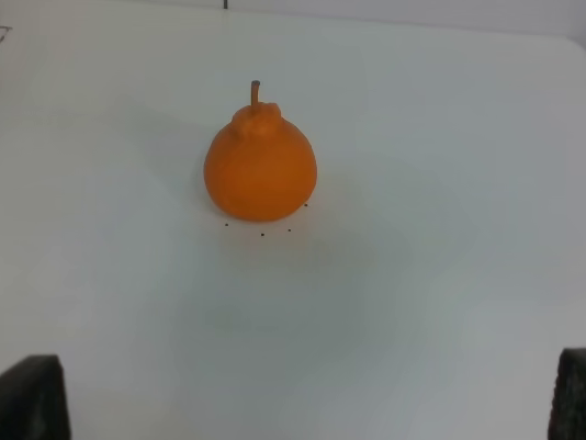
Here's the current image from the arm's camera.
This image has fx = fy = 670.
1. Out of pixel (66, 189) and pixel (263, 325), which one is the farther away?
pixel (66, 189)
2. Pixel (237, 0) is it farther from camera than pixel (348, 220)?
yep
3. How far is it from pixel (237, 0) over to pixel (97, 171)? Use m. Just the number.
0.28
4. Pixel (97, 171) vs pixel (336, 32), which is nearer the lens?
pixel (97, 171)
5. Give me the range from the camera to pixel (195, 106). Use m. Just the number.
0.60
